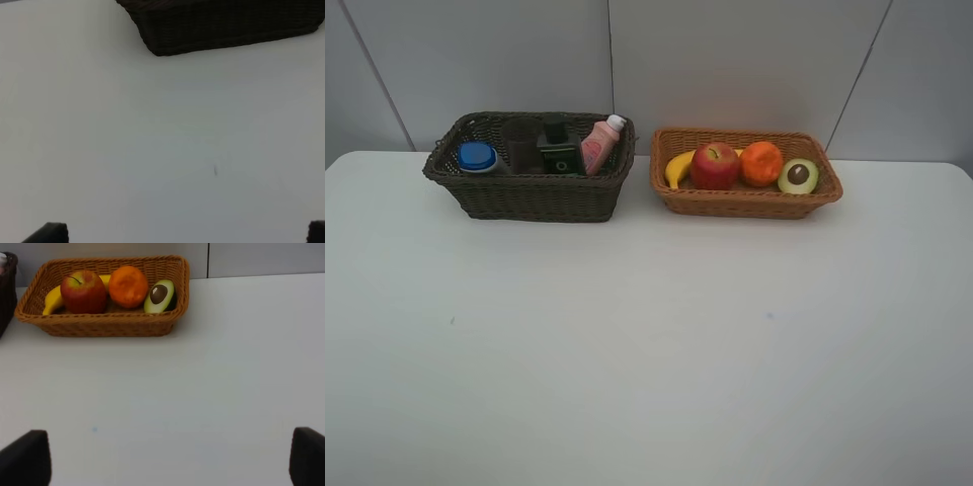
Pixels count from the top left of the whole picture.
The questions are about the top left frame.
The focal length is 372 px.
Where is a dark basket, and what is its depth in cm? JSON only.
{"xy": [224, 24], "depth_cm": 47.1}
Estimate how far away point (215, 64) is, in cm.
50.0
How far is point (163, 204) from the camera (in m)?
0.39
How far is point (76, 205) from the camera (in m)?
0.40
